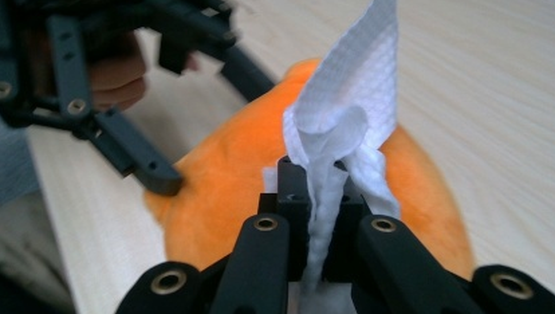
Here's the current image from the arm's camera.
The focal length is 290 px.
Seen from the camera, of the surface at (522,106) and the surface at (148,301) the further one is the surface at (522,106).
Seen from the camera, of the surface at (260,256) and the surface at (172,34) the further one is the surface at (172,34).
Between the surface at (481,113) and the surface at (236,224), the one lying at greater depth is the surface at (481,113).
The picture puts the surface at (274,230) at a depth of 0.067 m.
The vector from the surface at (148,301) to the surface at (274,230) has a length of 0.029 m.
The direct distance between the surface at (172,34) and the surface at (236,224) works out to 0.135 m.
